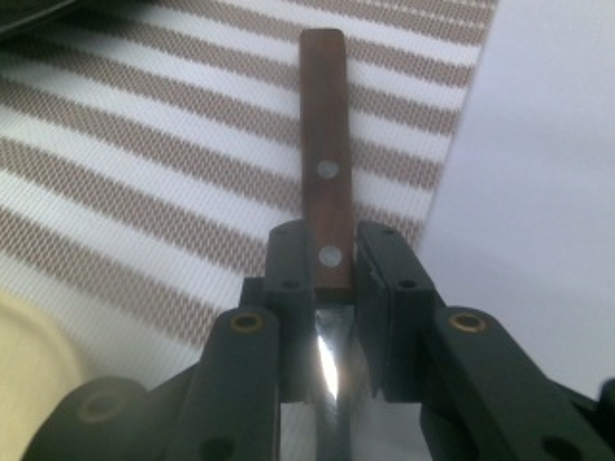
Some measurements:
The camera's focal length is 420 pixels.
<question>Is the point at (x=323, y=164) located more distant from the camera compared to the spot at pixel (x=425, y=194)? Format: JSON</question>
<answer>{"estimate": false}</answer>
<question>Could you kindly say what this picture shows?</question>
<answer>The picture shows a dark gripper around a metal utensil with a brown riveted handle, above a striped brown and white woven surface.</answer>
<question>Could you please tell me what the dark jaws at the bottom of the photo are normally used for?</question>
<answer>They are normally used for gripping and holding objects.</answer>
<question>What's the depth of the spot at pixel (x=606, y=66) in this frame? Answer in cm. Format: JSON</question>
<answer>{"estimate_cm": 14.8}</answer>
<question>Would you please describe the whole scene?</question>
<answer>A dark gripper is positioned around a utensil with a brown, wooden-looking handle and a shiny metal shaft. The utensil lies over a woven surface with brown and white stripes, next to a plain white area on the right. Part of a pale yellow object is visible at the left edge, and part of a dark object is in the top left corner.</answer>
